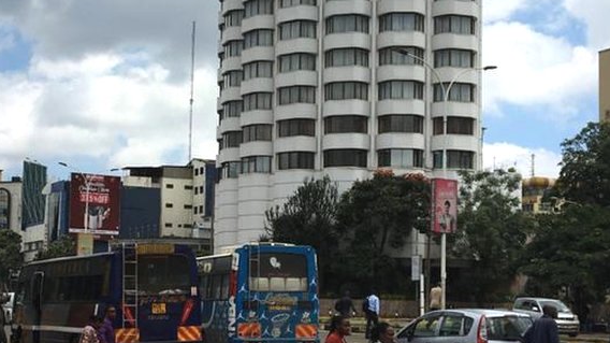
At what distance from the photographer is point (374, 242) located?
7322 centimetres

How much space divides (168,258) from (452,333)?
20.7 feet

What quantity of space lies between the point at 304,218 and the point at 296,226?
2.78 feet

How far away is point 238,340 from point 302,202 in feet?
182

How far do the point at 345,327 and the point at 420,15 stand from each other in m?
72.9

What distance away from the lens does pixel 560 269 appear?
4534 cm

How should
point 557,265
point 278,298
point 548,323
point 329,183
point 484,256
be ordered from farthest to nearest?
1. point 329,183
2. point 484,256
3. point 557,265
4. point 278,298
5. point 548,323

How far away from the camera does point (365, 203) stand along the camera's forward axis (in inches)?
2869

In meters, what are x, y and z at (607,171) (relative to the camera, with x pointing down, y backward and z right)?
(0.04, -59.80, 18.98)

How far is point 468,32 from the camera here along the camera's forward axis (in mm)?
81125

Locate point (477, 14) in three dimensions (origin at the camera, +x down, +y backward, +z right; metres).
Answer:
(-13.46, -81.76, 14.78)

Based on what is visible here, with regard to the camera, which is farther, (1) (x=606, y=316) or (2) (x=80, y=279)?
(1) (x=606, y=316)

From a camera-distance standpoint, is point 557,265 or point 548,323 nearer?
point 548,323

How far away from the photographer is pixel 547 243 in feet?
160

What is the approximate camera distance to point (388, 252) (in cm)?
7539

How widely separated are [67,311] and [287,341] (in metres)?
5.10

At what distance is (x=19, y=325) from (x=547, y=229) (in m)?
32.6

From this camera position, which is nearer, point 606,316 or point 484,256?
point 606,316

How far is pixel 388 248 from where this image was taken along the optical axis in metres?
75.3

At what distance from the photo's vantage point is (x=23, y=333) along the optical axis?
2338cm

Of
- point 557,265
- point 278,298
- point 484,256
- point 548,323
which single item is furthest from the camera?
point 484,256

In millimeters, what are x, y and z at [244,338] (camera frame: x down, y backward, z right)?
(3592, -19803, -1306)

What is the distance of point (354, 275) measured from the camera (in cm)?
7067
